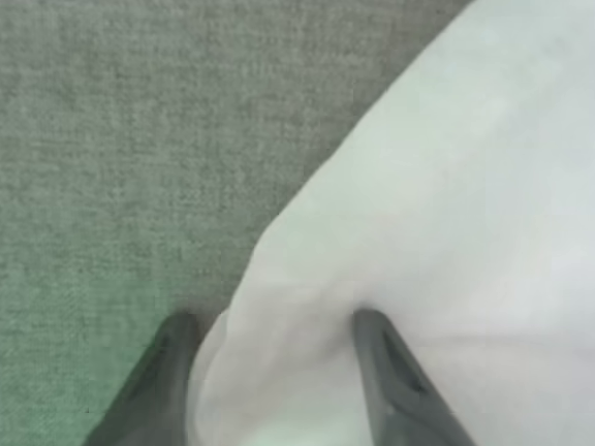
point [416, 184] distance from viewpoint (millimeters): 87
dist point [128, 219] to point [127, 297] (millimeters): 15
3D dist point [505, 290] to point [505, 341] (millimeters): 10
